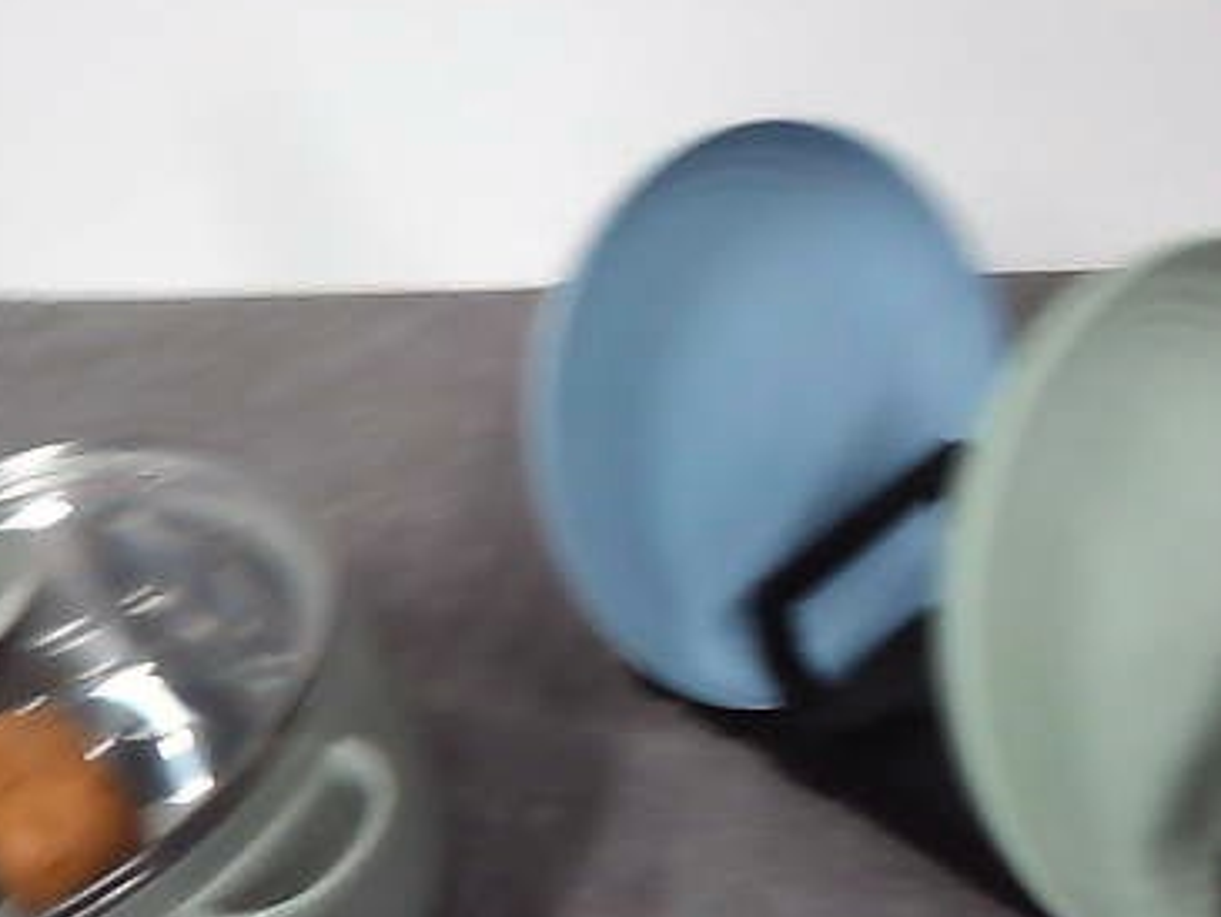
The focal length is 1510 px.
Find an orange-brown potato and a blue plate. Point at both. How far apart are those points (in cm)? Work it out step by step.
Orange-brown potato: pixel (45, 818), depth ~ 48.3 cm
Blue plate: pixel (774, 332), depth ~ 54.4 cm
Offset in the image plane ~ 29.7 cm
Depth offset = 54.4 - 48.3 = 6.1 cm
Total distance = sqrt(offset in the image plane**2 + depth offset**2) = sqrt(29.7**2 + 6.1**2) = 30.3 cm
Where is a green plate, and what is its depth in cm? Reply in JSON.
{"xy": [1212, 500], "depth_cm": 43.8}
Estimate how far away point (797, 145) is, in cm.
51.7
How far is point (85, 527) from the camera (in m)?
0.538
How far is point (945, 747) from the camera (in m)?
0.524
